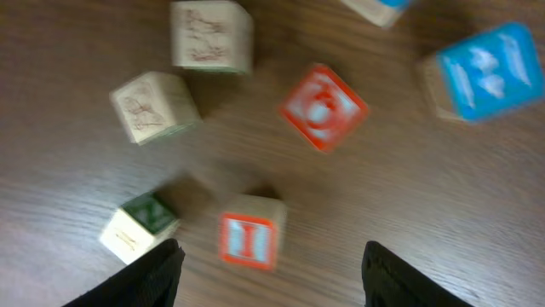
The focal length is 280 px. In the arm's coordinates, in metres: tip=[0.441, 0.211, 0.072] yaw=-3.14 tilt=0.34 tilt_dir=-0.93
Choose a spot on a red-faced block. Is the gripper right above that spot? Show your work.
Red-faced block: at (322, 107)
Going straight down, the gripper lands at: (297, 189)
Error right in the picture ≈ 0.014 m
Error up in the picture ≈ 0.050 m
Picture right, in the arm's axes = (cos(yaw), sin(yaw)) = (cos(-3.14), sin(-3.14)) = (-1.000, -0.002)
Picture up, in the arm's axes = (-sin(yaw), cos(yaw)) = (0.002, -1.000)
Move = error right × picture right + error up × picture up = 0.014 × (-1.000, -0.002) + 0.050 × (0.002, -1.000) = (-0.014, -0.050) m
New position = tip + move = (0.441, 0.211) + (-0.014, -0.050) = (0.427, 0.161) m
Distance to move = √((-0.014)² + (-0.050)²) = 0.052 m
Lined up (within 0.02 m)? 0.052 ≥ 0.02, so no
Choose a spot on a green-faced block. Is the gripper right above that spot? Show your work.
Green-faced block: at (139, 226)
Going straight down, the gripper lands at: (297, 189)
Error right in the picture ≈ -0.092 m
Error up in the picture ≈ -0.021 m
Picture right, in the arm's axes = (cos(yaw), sin(yaw)) = (cos(-3.14), sin(-3.14)) = (-1.000, -0.002)
Picture up, in the arm's axes = (-sin(yaw), cos(yaw)) = (0.002, -1.000)
Move = error right × picture right + error up × picture up = -0.092 × (-1.000, -0.002) + (-0.021) × (0.002, -1.000) = (0.092, 0.021) m
New position = tip + move = (0.441, 0.211) + (0.092, 0.021) = (0.533, 0.232) m
Distance to move = √(0.092² + 0.021²) = 0.094 m
Lined up (within 0.02 m)? 0.094 ≥ 0.02, so no
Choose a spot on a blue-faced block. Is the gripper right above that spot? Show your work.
Blue-faced block: at (481, 70)
Going straight down, the gripper lands at: (297, 189)
Error right in the picture ≈ 0.078 m
Error up in the picture ≈ 0.065 m
Picture right, in the arm's axes = (cos(yaw), sin(yaw)) = (cos(-3.14), sin(-3.14)) = (-1.000, -0.002)
Picture up, in the arm's axes = (-sin(yaw), cos(yaw)) = (0.002, -1.000)
Move = error right × picture right + error up × picture up = 0.078 × (-1.000, -0.002) + 0.065 × (0.002, -1.000) = (-0.078, -0.065) m
New position = tip + move = (0.441, 0.211) + (-0.078, -0.065) = (0.363, 0.146) m
Distance to move = √((-0.078)² + (-0.065)²) = 0.102 m
Lined up (within 0.02 m)? 0.102 ≥ 0.02, so no
